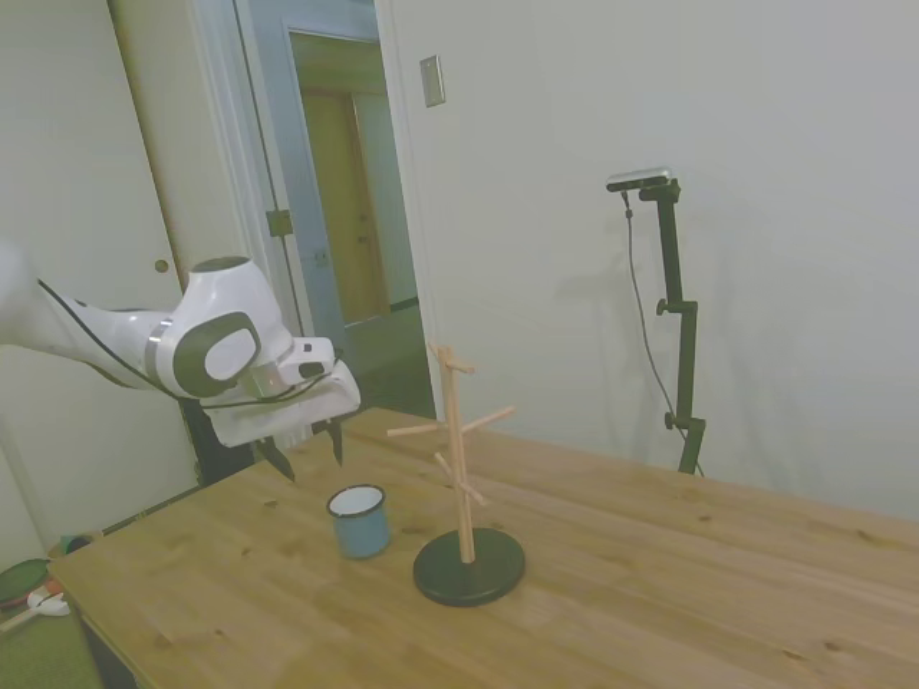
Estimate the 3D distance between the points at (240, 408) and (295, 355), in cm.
11.1
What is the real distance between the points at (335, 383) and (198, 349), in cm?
20.5
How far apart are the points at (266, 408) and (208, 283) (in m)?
0.205
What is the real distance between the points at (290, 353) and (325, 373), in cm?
5.2
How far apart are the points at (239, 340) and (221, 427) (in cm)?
18.6
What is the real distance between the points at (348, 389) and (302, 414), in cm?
7.4
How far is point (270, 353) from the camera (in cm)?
70.8
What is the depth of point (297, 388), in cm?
76.2
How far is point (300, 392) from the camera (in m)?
0.770
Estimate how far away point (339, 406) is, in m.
0.791
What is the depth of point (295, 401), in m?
0.772
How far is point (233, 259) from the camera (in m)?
0.671
